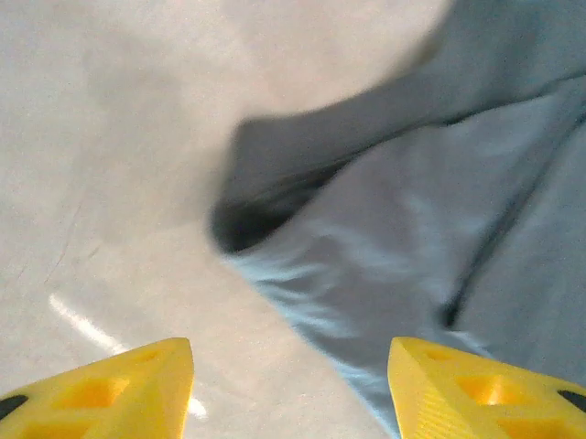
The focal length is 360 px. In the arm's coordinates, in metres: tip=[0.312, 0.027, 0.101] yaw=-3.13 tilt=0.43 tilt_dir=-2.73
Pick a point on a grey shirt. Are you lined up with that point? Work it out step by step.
Grey shirt: pixel (413, 230)
Where the gripper would land: (220, 252)
Gap right in the picture ≈ 0.106 m
Gap up in the picture ≈ -0.002 m
Picture right, in the arm's axes = (cos(yaw), sin(yaw)) = (cos(-3.13), sin(-3.13)) = (-1.000, -0.012)
Picture up, in the arm's axes = (-sin(yaw), cos(yaw)) = (0.012, -1.000)
Move = gap right * picture right + gap up * picture up = 0.106 * (-1.000, -0.012) + (-0.002) * (0.012, -1.000) = (-0.106, 0.001) m
Target = tip + move = (0.312, 0.027) + (-0.106, 0.001) = (0.206, 0.028) m
Distance to move = sqrt((-0.106)^2 + 0.001^2) = 0.106 m
Lined up (within 0.02 m)? 0.106 >= 0.02, so no
